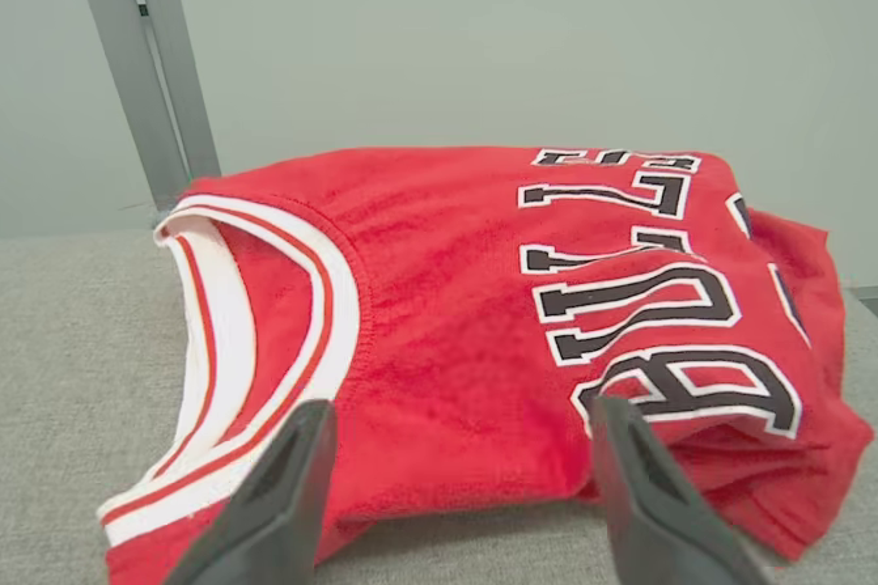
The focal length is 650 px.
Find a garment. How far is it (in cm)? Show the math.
Position in the image: (448, 287)
Opposite edges: (184, 392), (842, 327)
Span in pixels = √((842 − 184)² + (392 − 327)²) = 661 px
Physical span ≈ 22.4 cm
Depth = focal length × physical span ÷ span in pixels = 650 × 22.4 ÷ 661 = 22.0 cm
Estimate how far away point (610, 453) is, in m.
0.095
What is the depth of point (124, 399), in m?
0.239
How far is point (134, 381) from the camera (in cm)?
24.7
